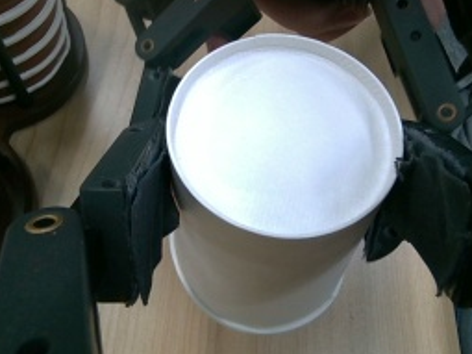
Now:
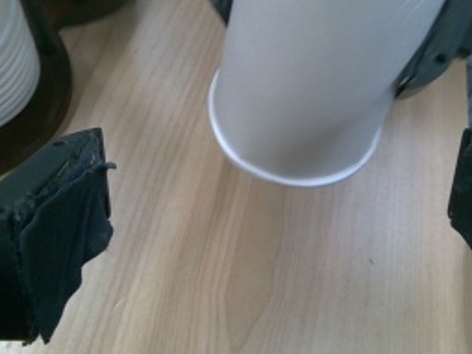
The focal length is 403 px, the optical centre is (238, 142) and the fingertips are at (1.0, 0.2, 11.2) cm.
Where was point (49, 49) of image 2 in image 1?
[1, 162]
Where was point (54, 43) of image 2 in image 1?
[6, 155]
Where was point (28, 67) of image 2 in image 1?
out of view
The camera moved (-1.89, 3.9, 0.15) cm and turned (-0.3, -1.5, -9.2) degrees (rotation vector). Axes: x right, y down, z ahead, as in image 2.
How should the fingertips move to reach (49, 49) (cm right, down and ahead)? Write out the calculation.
Same point in image 1: (1, 162)
Lens distortion: small
With the camera's turn undone = (1, 162) rotated by (0.3, 1.5, 9.2) degrees = (15, 123)
Disparity in y = 123 - 49 = 74 px
Pixels from centre = 123 - 142 = -19 px
Depth = (focal length × move down - pixels from centre × move ahead) / disparity = (403 × 3.9 - (-19) × 0.15) / 74 = (1571.7 - (-2.85)) / 74 = 1574.55 / 74 = 21.3 cm
Right of the camera ≈ -10.1 cm
Down from the camera ≈ -5.0 cm
Offset = (right, down, depth) - fingertips = (-10.1, -5.0, 21.3) - (1.0, 0.2, 11.2) = (-11.1, -5.2, 10.1) cm
Is that point where the fingertips would close? no
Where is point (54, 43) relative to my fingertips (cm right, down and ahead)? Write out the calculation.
Same point in image 1: (6, 155)
Lens distortion: small
With the camera's turn undone = (6, 155) rotated by (0.3, 1.5, 9.2) degrees = (21, 117)
Disparity in y = 117 - 43 = 74 px
Pixels from centre = 117 - 142 = -25 px
Depth = (focal length × move down - pixels from centre × move ahead) / disparity = (403 × 3.9 - (-25) × 0.15) / 74 = (1571.7 - (-3.75)) / 74 = 1575.45 / 74 = 21.3 cm
Right of the camera ≈ -9.8 cm
Down from the camera ≈ -5.3 cm
Offset = (right, down, depth) - fingertips = (-9.8, -5.3, 21.3) - (1.0, 0.2, 11.2) = (-10.8, -5.5, 10.1) cm
Is that point where the fingertips would close? no
